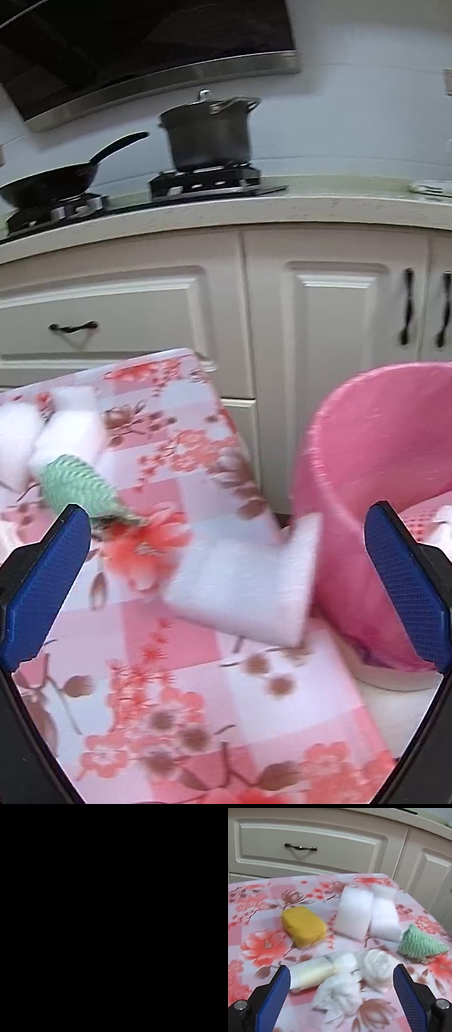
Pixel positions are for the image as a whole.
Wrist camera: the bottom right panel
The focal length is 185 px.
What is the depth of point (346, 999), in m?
0.18
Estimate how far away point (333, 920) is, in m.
0.33
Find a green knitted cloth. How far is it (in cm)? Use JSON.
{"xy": [421, 944], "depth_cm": 26.1}
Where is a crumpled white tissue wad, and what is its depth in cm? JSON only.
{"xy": [378, 964], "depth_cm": 22.0}
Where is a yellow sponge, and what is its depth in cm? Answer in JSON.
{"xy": [303, 927], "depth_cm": 25.9}
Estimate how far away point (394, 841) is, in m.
0.59
